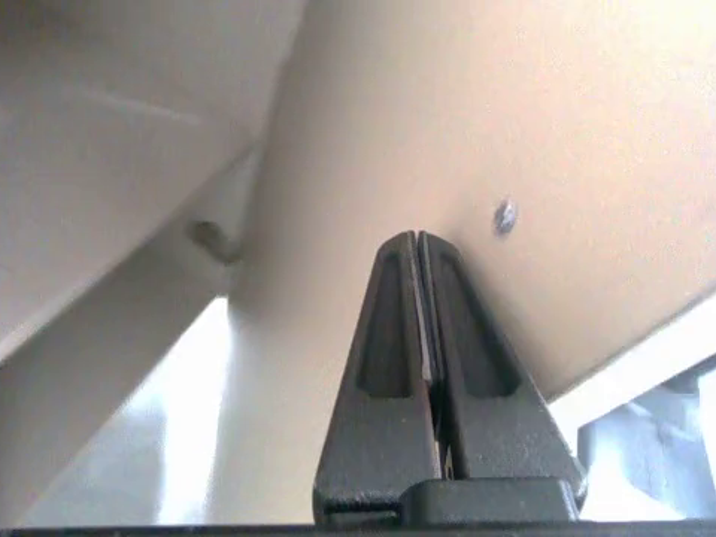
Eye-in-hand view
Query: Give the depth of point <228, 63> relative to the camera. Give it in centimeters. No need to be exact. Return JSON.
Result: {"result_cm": 44}
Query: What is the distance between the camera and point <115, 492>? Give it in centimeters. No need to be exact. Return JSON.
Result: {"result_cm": 62}
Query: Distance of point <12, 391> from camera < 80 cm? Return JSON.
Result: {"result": true}
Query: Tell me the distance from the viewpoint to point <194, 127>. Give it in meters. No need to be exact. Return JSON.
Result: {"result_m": 0.45}
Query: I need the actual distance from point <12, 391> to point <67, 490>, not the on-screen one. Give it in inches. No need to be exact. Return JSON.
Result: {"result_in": 6}
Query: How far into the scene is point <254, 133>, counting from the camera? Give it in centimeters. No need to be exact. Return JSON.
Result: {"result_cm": 48}
